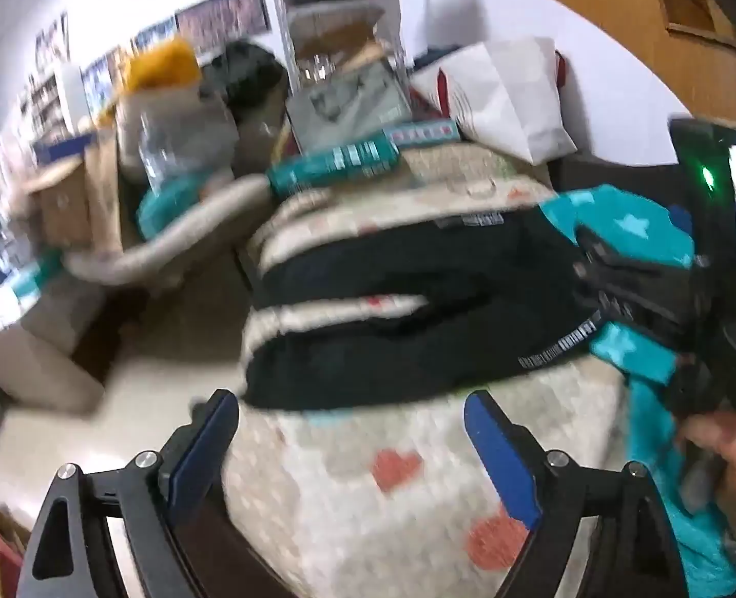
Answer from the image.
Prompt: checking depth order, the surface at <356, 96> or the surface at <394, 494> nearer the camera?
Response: the surface at <394, 494>

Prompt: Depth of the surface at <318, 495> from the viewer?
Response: 0.239 metres

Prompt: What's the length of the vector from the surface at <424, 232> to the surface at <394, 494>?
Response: 0.446 metres

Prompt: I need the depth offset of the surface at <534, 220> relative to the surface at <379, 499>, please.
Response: 0.268 metres

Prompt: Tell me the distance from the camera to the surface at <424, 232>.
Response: 0.564 metres

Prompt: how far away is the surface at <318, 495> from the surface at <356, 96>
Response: 1.033 metres

